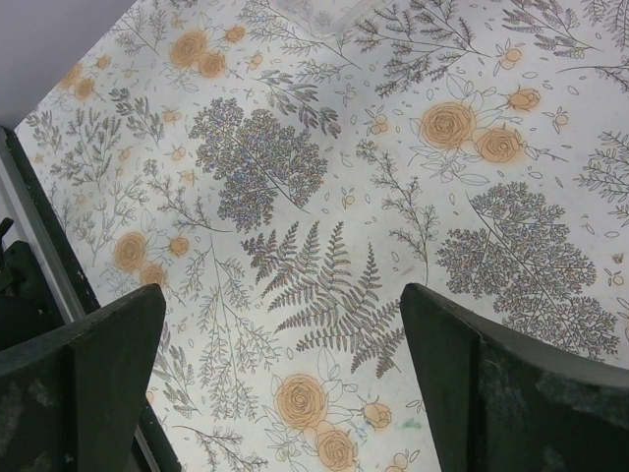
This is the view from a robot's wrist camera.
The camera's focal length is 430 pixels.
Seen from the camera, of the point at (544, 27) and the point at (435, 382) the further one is the point at (544, 27).
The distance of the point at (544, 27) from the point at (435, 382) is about 32 centimetres.
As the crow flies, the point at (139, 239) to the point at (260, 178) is 14 centimetres.
